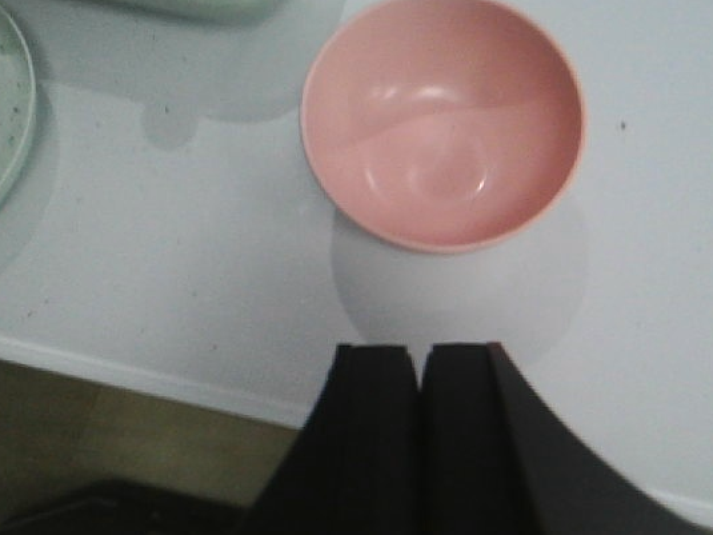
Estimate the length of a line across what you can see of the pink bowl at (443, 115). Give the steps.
Physical size ≈ 13.0 cm
Edges: (346, 25), (536, 215)
Size in the image = sqrt((536 - 346)^2 + (215 - 25)^2) = 269 px
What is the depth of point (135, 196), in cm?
35.3
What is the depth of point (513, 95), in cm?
36.0
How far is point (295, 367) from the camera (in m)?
0.325
